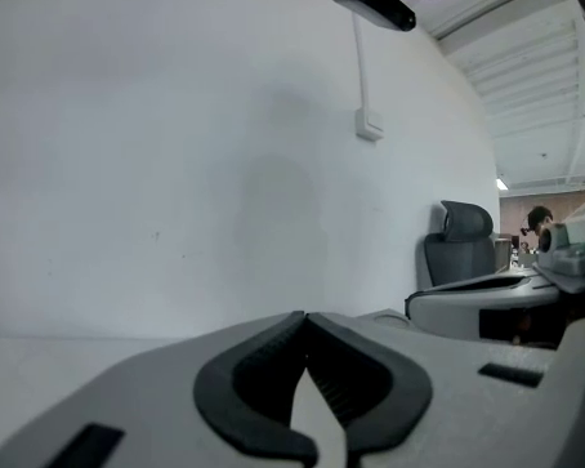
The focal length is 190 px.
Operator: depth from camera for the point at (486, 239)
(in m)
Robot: about 0.669 m
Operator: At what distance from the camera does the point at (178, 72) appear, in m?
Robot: about 0.309 m
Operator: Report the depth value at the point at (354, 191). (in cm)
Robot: about 50.8 cm
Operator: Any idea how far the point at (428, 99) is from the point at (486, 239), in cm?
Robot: about 74.7 cm
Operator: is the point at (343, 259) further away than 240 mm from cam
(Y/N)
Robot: Y
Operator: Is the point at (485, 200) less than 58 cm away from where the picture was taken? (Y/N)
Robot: N
